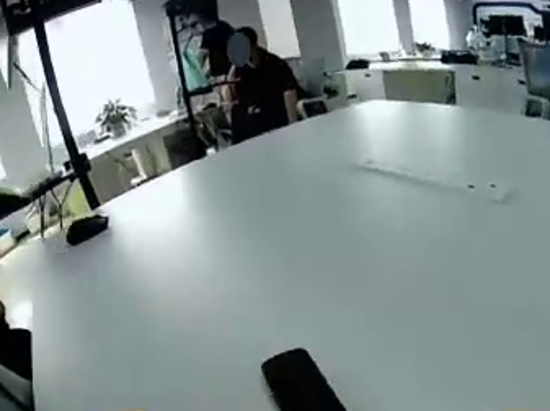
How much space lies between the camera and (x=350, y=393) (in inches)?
8.02

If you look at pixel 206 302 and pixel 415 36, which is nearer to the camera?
pixel 206 302

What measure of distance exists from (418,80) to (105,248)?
9.724 ft

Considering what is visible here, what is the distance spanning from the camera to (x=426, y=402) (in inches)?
7.06

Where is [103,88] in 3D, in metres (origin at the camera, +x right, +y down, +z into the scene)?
(-2.184, -1.552, 3.839)

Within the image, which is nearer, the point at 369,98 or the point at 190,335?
the point at 190,335

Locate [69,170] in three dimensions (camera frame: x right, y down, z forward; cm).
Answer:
(-63.9, -13.4, 93.4)

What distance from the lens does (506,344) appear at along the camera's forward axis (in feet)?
0.642

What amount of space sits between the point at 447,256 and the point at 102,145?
9.557ft

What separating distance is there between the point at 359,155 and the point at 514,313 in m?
0.472

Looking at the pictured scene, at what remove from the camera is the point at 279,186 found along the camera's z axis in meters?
0.594

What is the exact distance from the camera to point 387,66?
314.7cm

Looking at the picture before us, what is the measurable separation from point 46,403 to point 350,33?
5.348 m

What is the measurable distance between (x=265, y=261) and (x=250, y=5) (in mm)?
5051

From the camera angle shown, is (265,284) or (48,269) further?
(48,269)

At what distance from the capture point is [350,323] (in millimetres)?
265

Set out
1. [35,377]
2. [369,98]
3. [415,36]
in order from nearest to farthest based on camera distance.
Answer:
[35,377] → [369,98] → [415,36]

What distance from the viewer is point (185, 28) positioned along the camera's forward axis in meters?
1.939

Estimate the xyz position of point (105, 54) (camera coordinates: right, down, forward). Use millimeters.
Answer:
(-2201, -2015, 3765)

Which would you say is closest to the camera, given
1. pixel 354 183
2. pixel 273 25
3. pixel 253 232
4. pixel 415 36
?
pixel 253 232

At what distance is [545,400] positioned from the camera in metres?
0.143

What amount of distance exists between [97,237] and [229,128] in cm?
195.8

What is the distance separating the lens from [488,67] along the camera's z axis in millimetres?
2052
